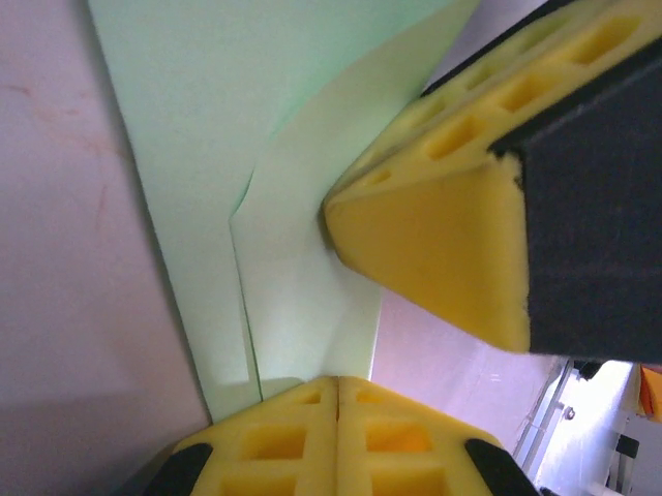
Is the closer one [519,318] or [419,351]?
[519,318]

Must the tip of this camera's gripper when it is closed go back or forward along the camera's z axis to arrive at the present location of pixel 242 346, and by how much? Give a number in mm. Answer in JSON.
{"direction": "back", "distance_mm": 19}

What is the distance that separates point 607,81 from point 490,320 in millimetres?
36

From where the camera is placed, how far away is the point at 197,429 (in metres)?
0.071

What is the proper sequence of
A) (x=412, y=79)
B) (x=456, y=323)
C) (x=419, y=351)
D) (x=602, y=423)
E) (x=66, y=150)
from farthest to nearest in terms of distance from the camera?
1. (x=602, y=423)
2. (x=419, y=351)
3. (x=412, y=79)
4. (x=456, y=323)
5. (x=66, y=150)

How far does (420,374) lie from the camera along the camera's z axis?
12.7 cm

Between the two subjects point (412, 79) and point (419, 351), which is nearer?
point (412, 79)

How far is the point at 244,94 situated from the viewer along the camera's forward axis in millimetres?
65

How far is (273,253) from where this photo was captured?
7.6 cm

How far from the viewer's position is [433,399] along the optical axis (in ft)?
0.450

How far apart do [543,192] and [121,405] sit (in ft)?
0.219

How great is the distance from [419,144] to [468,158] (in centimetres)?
1.5

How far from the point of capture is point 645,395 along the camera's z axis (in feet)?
2.070

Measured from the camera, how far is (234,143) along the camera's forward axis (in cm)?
6.6

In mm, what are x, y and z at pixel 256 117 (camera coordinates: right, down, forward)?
(-13, -22, 68)

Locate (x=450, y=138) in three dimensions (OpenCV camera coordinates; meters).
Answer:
(0.020, -0.018, 0.069)

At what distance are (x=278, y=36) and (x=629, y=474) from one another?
0.858 m

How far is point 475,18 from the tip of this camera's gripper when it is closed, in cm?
10.7

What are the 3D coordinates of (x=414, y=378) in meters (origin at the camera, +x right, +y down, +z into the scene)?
(0.025, 0.040, 0.125)

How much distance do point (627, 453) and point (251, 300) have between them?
31.36 inches

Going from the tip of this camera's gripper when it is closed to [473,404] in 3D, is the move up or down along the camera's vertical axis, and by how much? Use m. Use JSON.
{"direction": "down", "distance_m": 0.030}

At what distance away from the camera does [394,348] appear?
0.113 m

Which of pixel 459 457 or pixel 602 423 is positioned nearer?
pixel 459 457

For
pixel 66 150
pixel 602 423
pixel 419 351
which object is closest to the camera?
pixel 66 150

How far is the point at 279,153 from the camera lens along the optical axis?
72 millimetres

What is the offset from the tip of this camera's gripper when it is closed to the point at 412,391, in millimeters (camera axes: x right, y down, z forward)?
(23, 9, 31)

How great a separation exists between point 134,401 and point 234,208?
34mm
